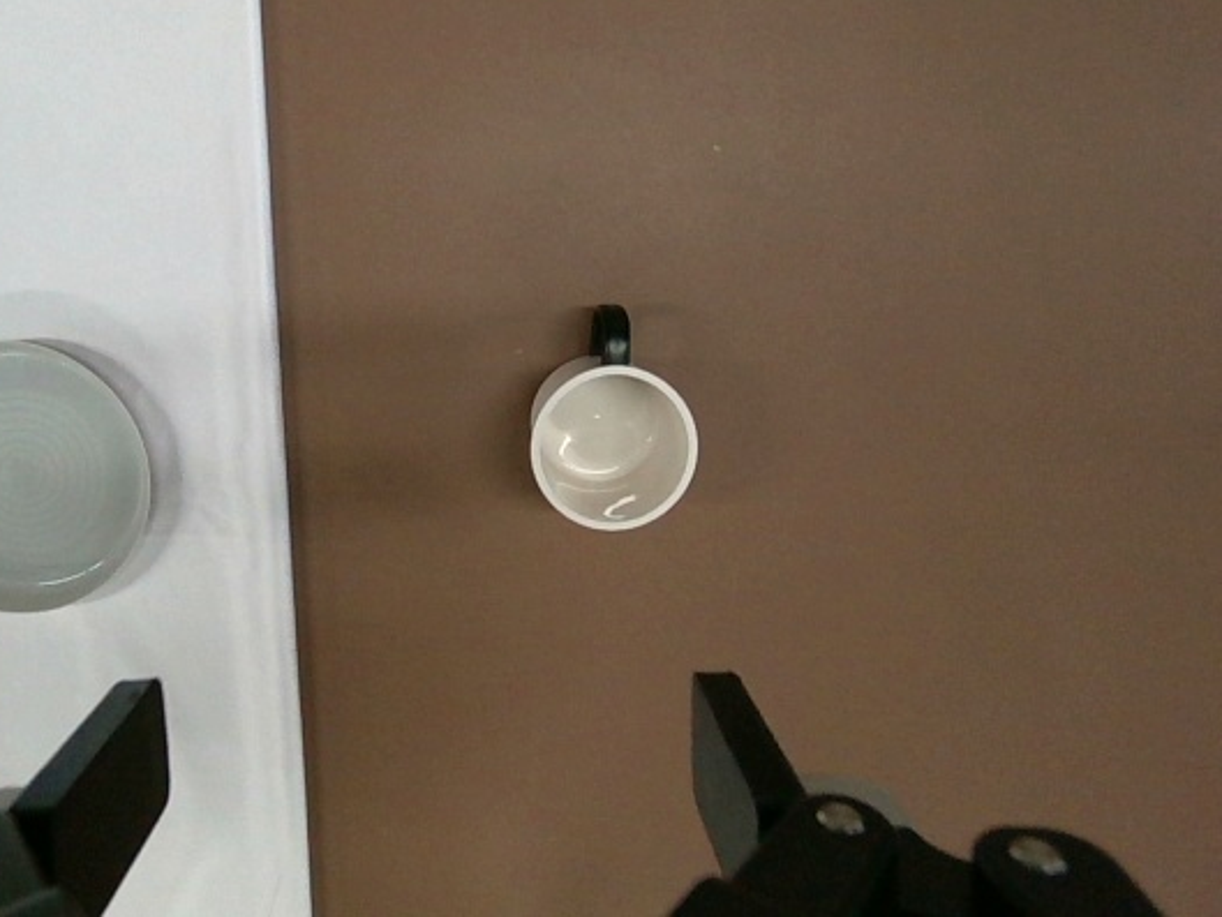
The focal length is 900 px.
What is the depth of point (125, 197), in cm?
56.9
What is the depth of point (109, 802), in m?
0.13
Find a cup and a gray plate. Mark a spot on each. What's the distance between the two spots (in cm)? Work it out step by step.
Cup: pixel (613, 437), depth: about 58.6 cm
Gray plate: pixel (8, 453), depth: about 58.8 cm
Gap in the image plane: about 39.9 cm
Depth gap = 58.8 - 58.6 = 0.2 cm
Total distance = sqrt(gap in the image plane^2 + depth gap^2) = sqrt(39.9^2 + 0.2^2) = 39.9 cm
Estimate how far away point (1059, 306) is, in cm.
57.3
